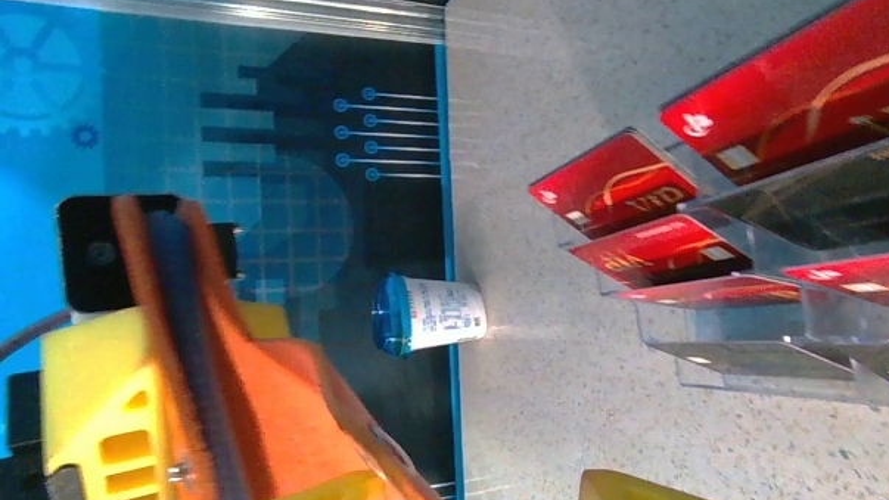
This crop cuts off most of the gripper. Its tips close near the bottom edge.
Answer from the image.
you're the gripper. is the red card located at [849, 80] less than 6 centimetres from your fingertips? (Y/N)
N

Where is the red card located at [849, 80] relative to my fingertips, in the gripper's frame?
9.1 centimetres right, 5.5 centimetres up, 8.1 centimetres forward

